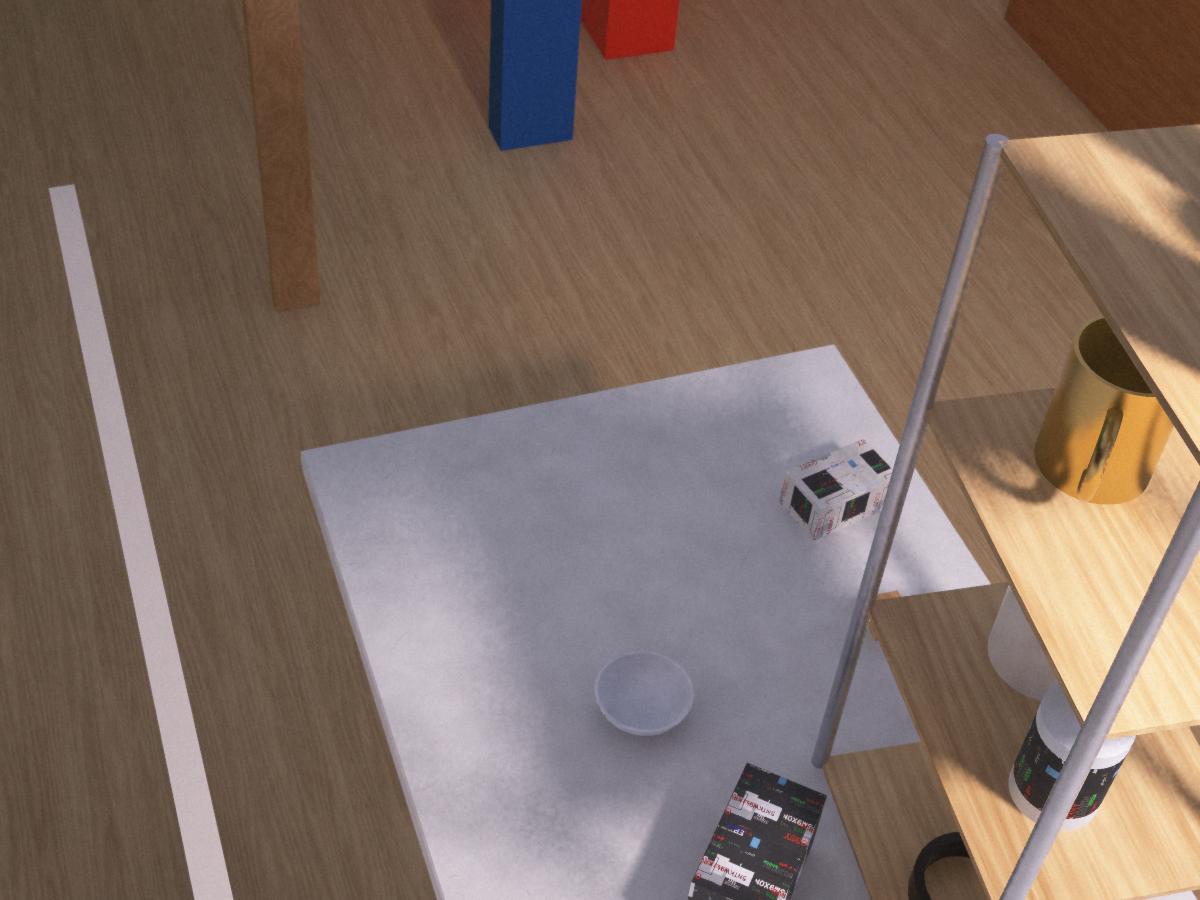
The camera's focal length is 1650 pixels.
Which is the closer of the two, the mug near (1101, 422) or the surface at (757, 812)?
The mug near (1101, 422).
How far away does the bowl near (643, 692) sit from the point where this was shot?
Around 1.44m.
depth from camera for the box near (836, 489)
Around 1.57m.
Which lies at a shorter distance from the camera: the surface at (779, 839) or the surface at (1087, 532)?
The surface at (1087, 532).
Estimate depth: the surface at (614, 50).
Around 3.23m.
